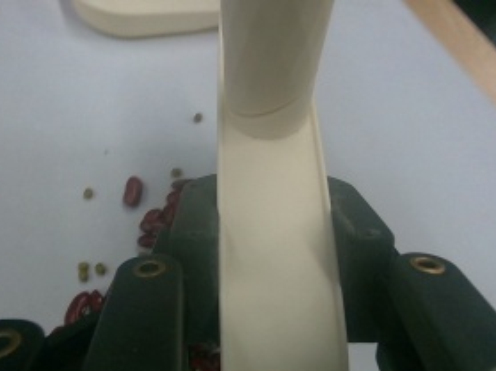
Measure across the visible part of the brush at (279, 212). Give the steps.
Physical size ≈ 2.5 cm
Opposite edges: (219, 215), (329, 211)
Apparent size = √((329 − 219)² + (215 − 211)²) = 110 px
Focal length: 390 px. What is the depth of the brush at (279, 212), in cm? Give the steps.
Distance from the camera = focal length × physical size ÷ apparent size = 390 × 2.5 ÷ 110 = 8.9 cm
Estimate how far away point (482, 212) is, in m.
0.24
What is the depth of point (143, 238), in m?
0.18
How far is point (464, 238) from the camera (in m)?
0.23
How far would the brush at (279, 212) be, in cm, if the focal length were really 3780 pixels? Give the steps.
Distance from the camera = focal length × physical size ÷ apparent size = 3780 × 2.5 ÷ 110 = 85.9 cm
